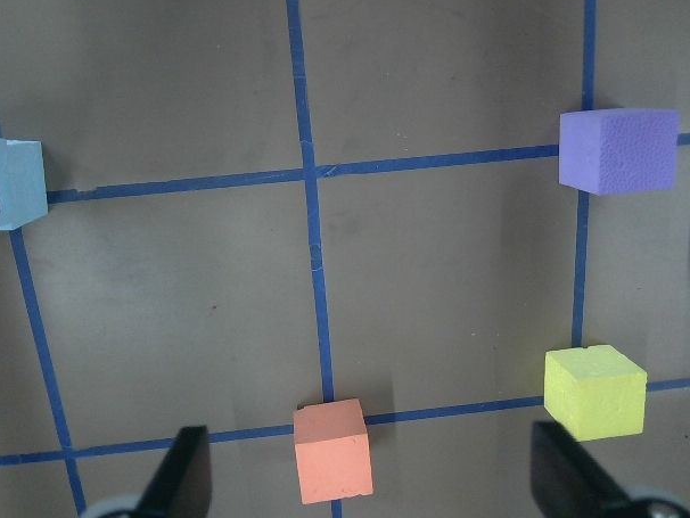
Relative to the gripper, the pale blue block @ (13, 162) is on the left.
The remaining forward travel before the fingers are even with the pale blue block @ (13, 162) is 22.8cm.
In the gripper frame, the vertical correction needed to align with the pale blue block @ (13, 162) is 9.2cm up.
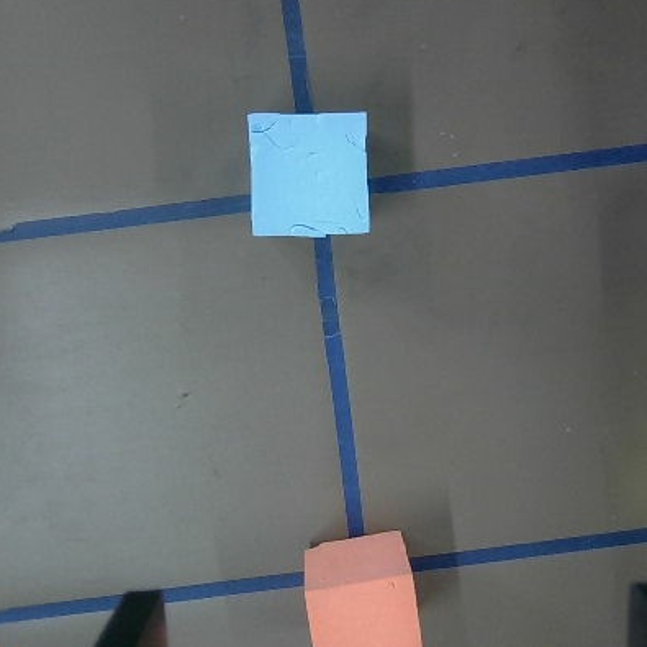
Relative to the gripper, the pale blue block @ (308, 156) is on the left.
The remaining forward travel before the fingers are even with the pale blue block @ (308, 156) is 23.4cm.
In the gripper frame, the vertical correction needed to align with the pale blue block @ (308, 156) is 11.9cm up.
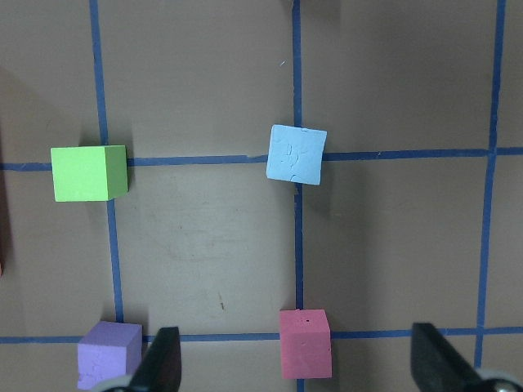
Relative to the gripper, the pale blue block @ (295, 147) is on the right.
The remaining forward travel before the fingers are even with the pale blue block @ (295, 147) is 26.3cm.
In the gripper frame, the vertical correction needed to align with the pale blue block @ (295, 147) is 8.3cm up.
